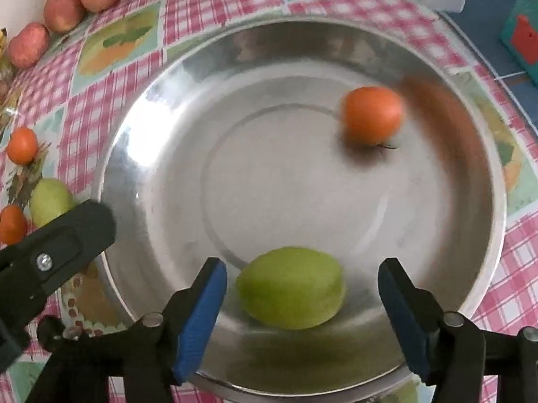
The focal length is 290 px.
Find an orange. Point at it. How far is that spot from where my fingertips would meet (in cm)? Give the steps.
Where the fingertips would meet: pixel (302, 268), depth ~ 12.9 cm
Orange: pixel (373, 115), depth ~ 15.2 cm
Forward = object depth - fingertip depth = 15.2 - 12.9 = 2.3 cm
Right of the fingertips ~ 3.9 cm
Down from the fingertips ~ -7.7 cm
Straight-line distance = sqrt(forward**2 + right**2 + down**2) = sqrt(2.3**2 + 3.9**2 + (-7.7)**2) = 8.9 cm
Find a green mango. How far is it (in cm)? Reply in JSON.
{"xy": [291, 288], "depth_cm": 11.7}
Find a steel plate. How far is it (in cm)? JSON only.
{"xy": [481, 242], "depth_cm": 12.0}
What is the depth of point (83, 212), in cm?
8.3
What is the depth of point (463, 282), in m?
0.117
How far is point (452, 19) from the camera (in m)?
0.222
